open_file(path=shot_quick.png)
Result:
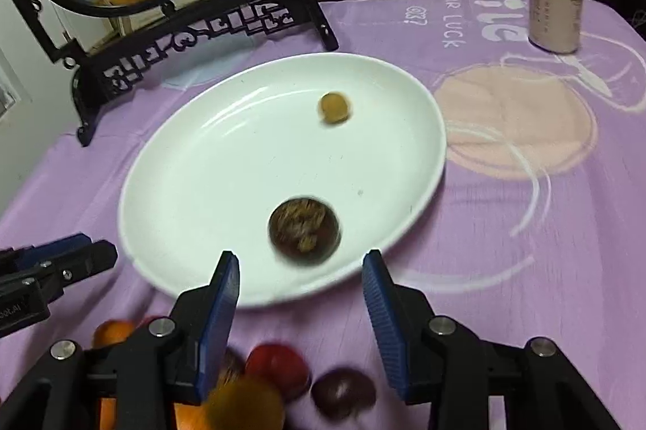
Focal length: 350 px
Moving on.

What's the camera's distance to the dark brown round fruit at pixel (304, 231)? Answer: 19.6 cm
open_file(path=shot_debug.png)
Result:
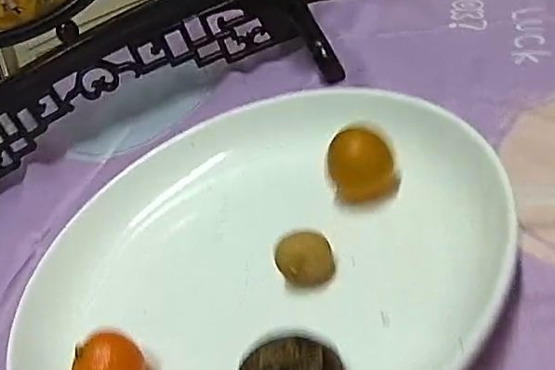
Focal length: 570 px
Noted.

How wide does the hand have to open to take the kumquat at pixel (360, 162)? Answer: 3.6 cm
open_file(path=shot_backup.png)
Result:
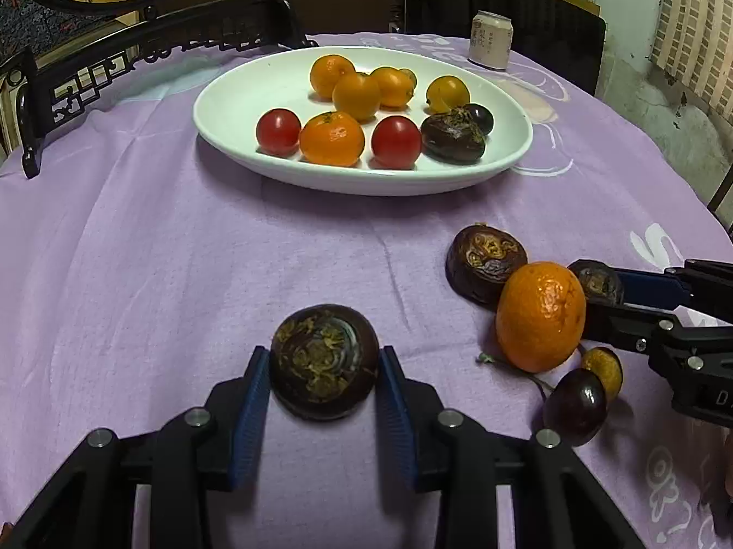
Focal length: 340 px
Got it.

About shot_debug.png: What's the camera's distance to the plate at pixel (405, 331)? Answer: 22.9 cm
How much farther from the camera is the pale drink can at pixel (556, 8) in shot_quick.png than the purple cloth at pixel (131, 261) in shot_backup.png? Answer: 10.0 cm
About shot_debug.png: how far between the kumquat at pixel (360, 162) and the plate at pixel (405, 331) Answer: 9.5 cm
